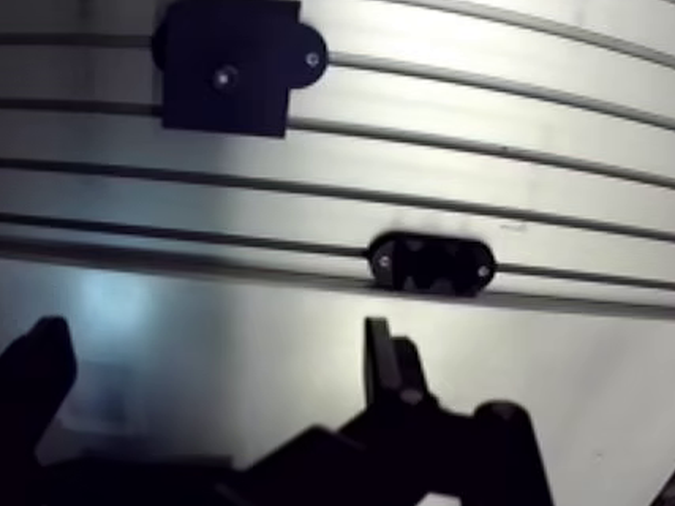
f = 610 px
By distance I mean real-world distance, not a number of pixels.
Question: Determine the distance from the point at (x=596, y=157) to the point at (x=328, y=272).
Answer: 23.4 centimeters

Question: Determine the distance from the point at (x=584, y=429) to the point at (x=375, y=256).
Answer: 31.7 centimeters

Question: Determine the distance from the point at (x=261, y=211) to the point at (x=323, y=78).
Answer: 11.3 centimeters

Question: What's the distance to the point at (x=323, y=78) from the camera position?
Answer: 40.4 centimeters.

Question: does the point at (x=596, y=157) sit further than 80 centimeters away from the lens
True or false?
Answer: False

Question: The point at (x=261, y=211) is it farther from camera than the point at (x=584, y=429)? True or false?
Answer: False

